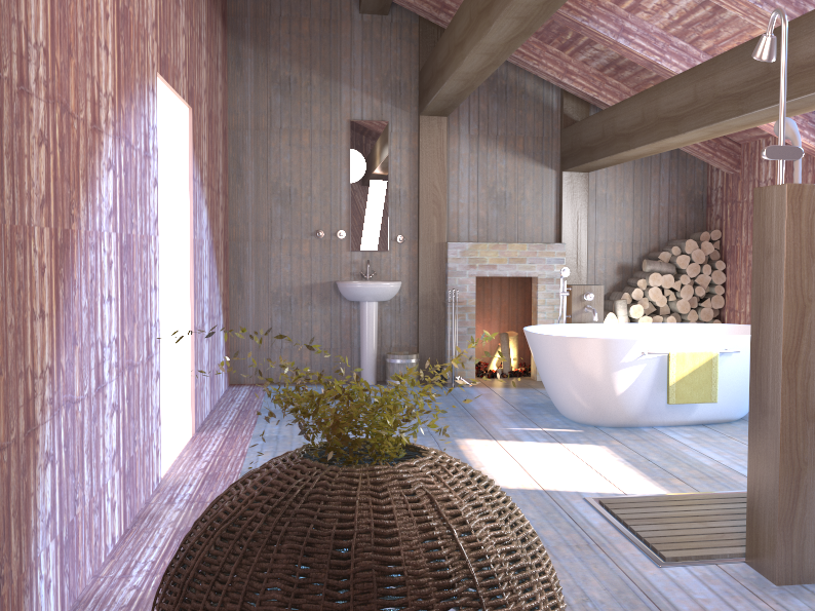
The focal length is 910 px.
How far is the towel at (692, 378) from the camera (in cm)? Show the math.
Edge pixels: (692, 352), (692, 403)
True span ≈ 35.0 cm
Span in pixels = 403 - 352 = 51 px
Distance = focal length × true span / span in pixels = 910 × 35.0 / 51 = 624.5 cm
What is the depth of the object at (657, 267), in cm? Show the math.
Edge pixels: (642, 264), (676, 269)
True span ≈ 32.5 cm
Span in pixels = √((676 - 642)² + (269 - 264)²) = 34 px
Distance = focal length × true span / span in pixels = 910 × 32.5 / 34 = 869.9 cm
